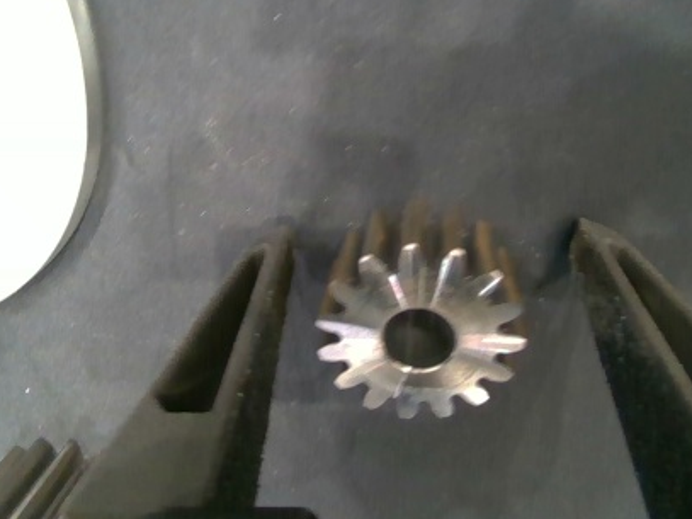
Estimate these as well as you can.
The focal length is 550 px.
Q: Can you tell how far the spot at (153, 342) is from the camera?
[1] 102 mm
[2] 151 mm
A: [2]
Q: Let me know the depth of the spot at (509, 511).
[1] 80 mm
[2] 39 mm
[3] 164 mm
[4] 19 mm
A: [3]
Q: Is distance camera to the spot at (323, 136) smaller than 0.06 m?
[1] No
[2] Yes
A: [1]
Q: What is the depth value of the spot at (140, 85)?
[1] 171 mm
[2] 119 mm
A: [2]
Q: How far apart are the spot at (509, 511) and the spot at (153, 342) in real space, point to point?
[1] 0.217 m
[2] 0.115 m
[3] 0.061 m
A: [2]
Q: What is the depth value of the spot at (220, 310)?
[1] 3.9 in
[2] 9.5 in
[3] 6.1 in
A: [1]
